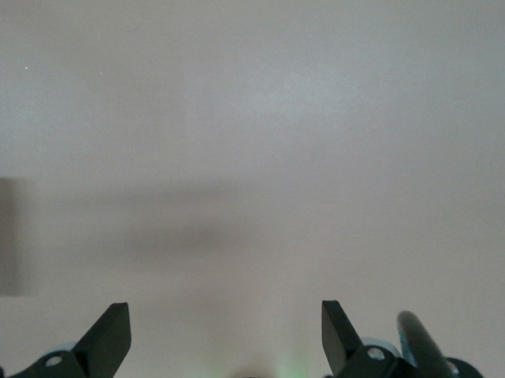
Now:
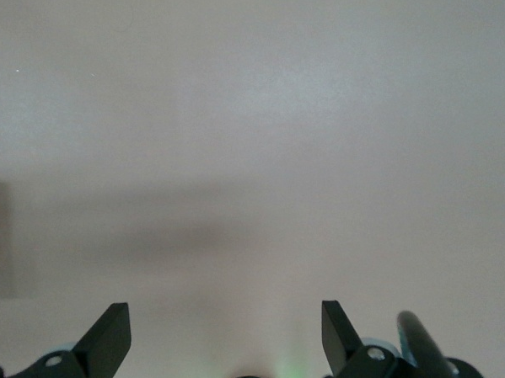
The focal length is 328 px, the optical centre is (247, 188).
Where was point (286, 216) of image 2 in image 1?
[290, 218]
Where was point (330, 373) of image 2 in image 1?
on the gripper
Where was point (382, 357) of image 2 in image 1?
on the gripper
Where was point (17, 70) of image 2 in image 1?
[25, 67]
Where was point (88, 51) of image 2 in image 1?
[97, 50]
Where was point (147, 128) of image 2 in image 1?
[155, 128]
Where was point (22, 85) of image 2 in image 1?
[30, 82]
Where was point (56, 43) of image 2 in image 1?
[65, 41]
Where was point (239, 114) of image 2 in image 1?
[246, 115]
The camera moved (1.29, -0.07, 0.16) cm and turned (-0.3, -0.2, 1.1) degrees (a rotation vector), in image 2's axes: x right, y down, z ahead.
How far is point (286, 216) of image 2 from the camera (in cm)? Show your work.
Same point in image 1: (290, 218)
Lens distortion: small
Corrected for the turn = (290, 218) rotated by (0.3, 0.2, -1.1) degrees = (292, 215)
Parallax in x = 292 − 286 = 6 px, too small to triangulate
Depth by eye ≈ 65.7 cm
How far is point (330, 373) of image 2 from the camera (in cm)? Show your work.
Same point in image 1: it moves with the camera, so can't triangulate
Depth by eye ≈ 71.8 cm
